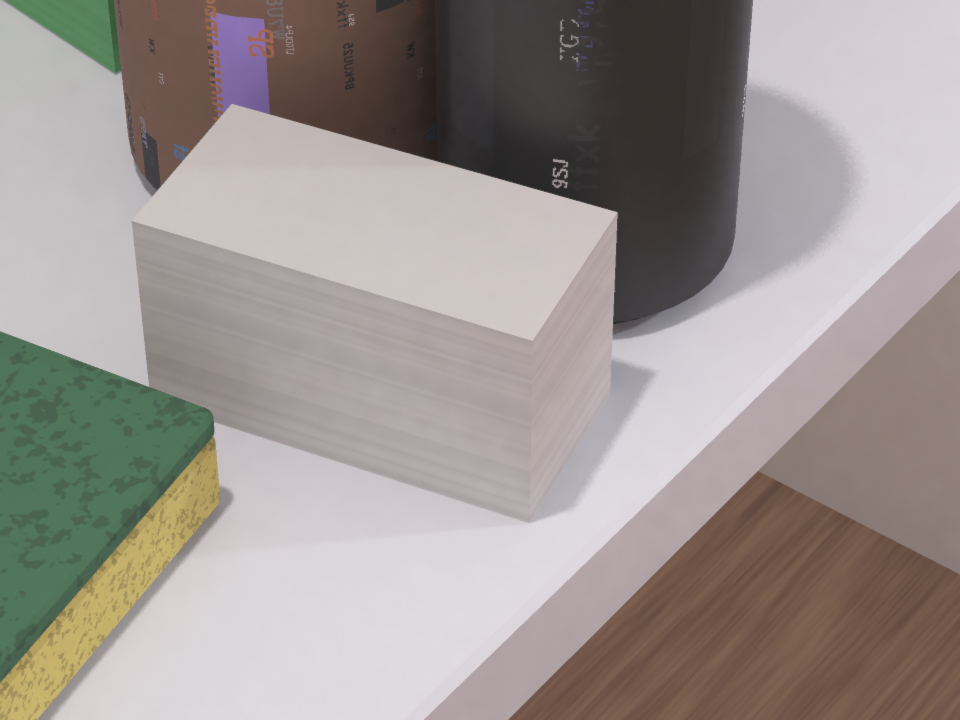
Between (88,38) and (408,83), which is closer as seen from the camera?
(408,83)

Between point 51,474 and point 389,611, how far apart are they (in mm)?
74

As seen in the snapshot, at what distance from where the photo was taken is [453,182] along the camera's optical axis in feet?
1.989

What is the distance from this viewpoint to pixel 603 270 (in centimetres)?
60.1

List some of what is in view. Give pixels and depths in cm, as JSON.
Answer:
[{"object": "block", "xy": [379, 308], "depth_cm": 58.2}]

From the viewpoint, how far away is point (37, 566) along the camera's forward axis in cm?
55.8

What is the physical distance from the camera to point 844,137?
0.701m

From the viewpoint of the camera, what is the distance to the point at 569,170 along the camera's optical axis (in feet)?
2.011

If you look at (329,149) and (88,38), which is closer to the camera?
(329,149)

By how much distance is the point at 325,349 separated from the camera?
23.48 inches

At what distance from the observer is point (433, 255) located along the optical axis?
58.8 cm

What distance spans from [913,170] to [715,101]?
9.5 centimetres

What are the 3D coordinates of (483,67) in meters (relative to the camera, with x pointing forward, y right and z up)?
(0.606, 0.001, 0.062)

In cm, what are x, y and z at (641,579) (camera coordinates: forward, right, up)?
(62.6, 3.5, -4.8)

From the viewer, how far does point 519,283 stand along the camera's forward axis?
582mm

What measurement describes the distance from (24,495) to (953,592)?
3.978 ft

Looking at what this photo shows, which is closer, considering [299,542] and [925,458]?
[299,542]

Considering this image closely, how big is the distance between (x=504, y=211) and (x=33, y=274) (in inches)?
4.97
